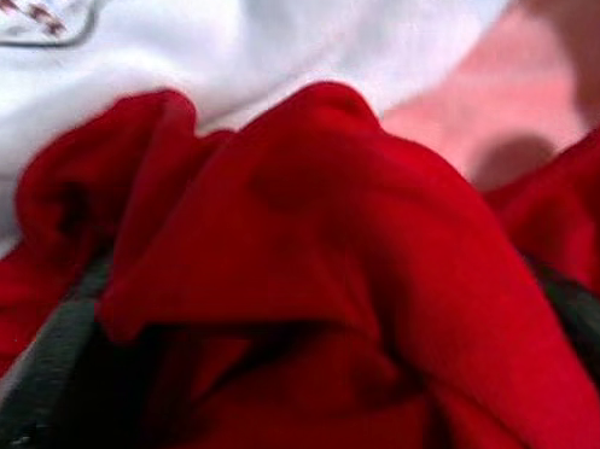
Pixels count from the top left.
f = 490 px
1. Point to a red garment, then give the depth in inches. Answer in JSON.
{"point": [342, 269], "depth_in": 2}
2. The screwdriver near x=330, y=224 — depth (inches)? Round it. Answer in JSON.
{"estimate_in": null}
